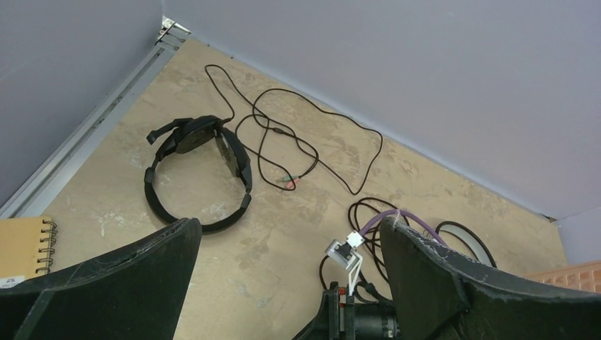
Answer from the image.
Is the point at column 175, row 212 more distant from the camera than 31 cm? Answer: Yep
Which is the more distant of the point at column 220, row 39 and the spiral notebook at column 25, row 244? Answer: The point at column 220, row 39
How far does the point at column 142, row 45 lie from the point of view of this shot? Answer: 59.9 cm
Is the point at column 248, row 43 less than 37 cm out from the lens? Answer: Nope
